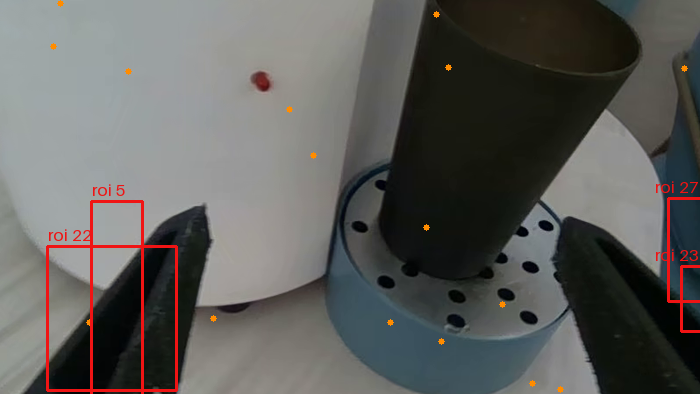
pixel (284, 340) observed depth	0.273 meters
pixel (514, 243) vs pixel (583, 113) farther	Pixel (514, 243)
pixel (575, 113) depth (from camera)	0.189 meters
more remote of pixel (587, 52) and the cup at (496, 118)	Pixel (587, 52)
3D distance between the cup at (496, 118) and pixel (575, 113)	0.025 meters
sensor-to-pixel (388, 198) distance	0.253 meters
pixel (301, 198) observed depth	0.237 meters
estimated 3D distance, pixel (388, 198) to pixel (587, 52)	0.096 meters
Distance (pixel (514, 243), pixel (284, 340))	0.121 meters
